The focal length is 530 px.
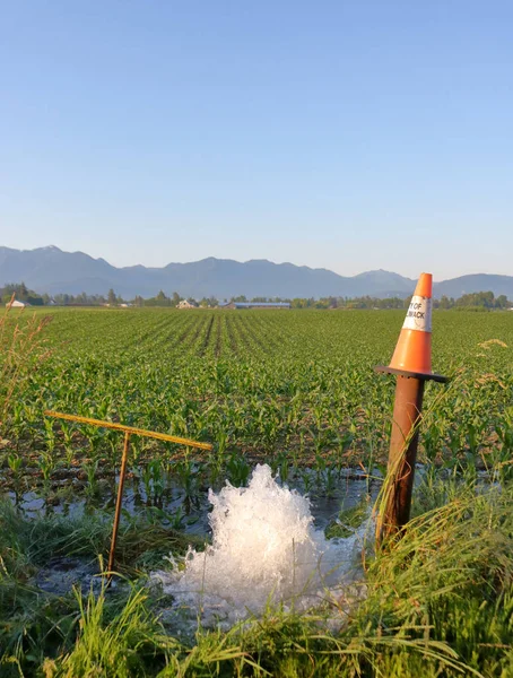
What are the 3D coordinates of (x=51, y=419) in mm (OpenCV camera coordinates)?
(-3104, 1223, 7980)

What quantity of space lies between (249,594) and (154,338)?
98.2ft

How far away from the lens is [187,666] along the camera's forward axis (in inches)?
99.5

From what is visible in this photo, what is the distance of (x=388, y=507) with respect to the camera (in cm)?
353

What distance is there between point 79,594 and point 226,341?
97.5 feet

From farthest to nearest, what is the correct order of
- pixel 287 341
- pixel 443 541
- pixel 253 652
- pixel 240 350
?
pixel 287 341, pixel 240 350, pixel 443 541, pixel 253 652

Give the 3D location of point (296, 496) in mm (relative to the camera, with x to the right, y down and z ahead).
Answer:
(308, 1210, 4047)

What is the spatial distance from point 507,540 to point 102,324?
42642 mm

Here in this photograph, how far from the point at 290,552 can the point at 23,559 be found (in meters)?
1.97

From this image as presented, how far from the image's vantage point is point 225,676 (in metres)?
2.64

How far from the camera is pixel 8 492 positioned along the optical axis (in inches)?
262

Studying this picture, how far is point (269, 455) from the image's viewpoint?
8.42 metres

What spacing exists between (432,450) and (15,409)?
6.48 meters

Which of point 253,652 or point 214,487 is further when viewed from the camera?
point 214,487

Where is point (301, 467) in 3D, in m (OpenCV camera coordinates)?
(0.68, 1.94, 7.99)

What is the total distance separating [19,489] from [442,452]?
646 cm

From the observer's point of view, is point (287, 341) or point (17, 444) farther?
point (287, 341)

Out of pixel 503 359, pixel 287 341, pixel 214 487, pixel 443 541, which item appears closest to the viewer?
pixel 443 541

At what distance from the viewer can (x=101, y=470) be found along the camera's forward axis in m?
7.61

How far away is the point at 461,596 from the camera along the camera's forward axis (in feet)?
10.1

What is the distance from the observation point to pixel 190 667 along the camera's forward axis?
263cm

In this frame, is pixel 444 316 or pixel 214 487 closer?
pixel 214 487

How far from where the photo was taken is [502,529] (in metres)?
3.33
